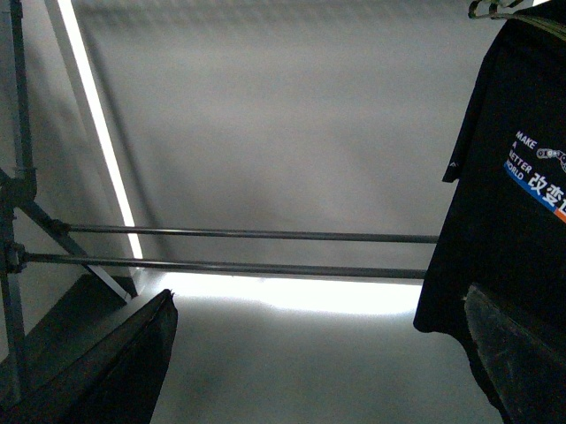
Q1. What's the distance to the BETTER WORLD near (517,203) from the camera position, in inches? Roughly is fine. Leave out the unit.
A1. 26

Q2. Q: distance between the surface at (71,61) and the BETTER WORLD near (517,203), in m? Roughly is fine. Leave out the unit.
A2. 1.39

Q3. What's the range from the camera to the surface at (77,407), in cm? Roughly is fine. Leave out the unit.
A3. 6

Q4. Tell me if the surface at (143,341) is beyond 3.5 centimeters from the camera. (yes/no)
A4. yes

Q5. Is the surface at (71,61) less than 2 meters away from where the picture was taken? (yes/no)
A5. yes

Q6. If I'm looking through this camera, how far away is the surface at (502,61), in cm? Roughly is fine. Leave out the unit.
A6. 63

